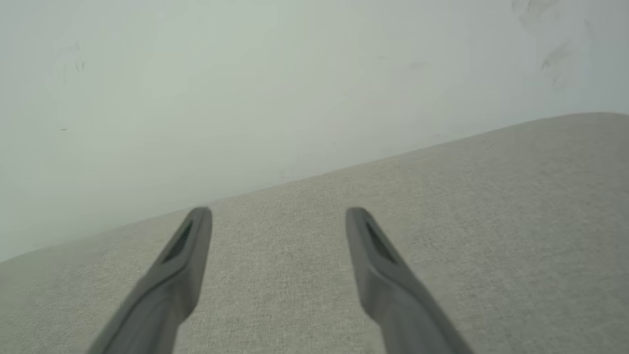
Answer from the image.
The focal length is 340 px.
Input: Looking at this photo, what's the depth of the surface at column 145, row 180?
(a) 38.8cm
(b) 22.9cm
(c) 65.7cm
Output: c
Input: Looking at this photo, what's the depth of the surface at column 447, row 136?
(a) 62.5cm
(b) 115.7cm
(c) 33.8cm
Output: a
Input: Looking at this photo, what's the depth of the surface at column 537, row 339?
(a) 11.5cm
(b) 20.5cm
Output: b
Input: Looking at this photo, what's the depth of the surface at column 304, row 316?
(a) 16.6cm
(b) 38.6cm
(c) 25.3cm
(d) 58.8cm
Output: c
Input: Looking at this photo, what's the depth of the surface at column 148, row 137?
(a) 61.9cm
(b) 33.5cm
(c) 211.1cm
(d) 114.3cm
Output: a
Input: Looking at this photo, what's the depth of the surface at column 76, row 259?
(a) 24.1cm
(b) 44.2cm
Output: b
